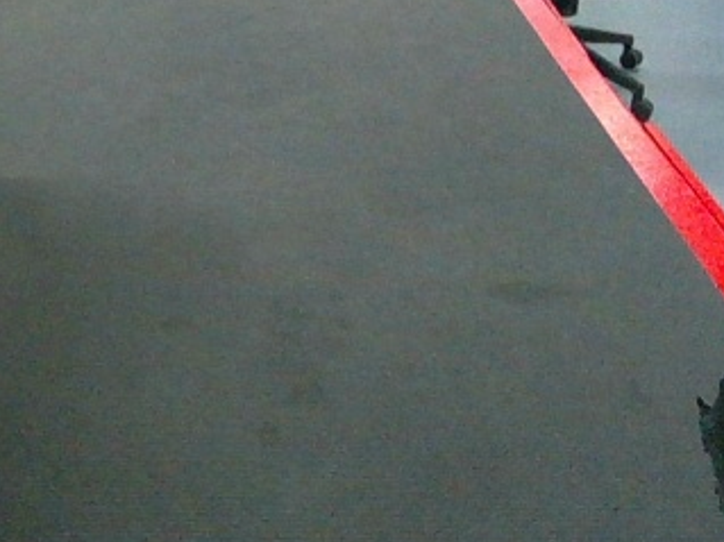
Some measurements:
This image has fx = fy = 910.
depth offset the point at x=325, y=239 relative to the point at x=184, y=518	15.6 centimeters
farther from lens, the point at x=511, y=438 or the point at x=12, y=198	the point at x=12, y=198
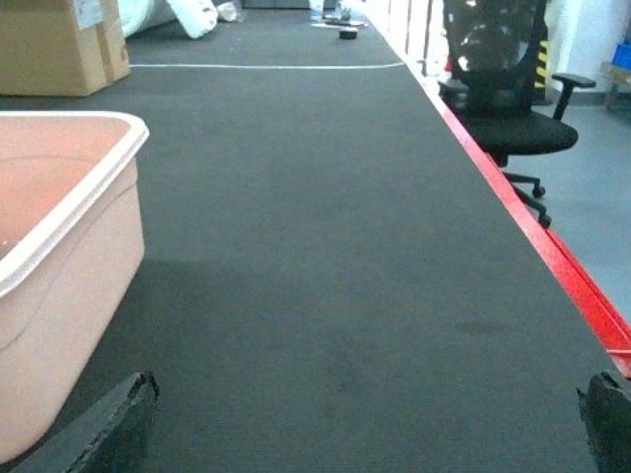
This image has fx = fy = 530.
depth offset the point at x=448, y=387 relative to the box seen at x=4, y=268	13.0 centimeters
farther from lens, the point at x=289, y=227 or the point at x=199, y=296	the point at x=289, y=227
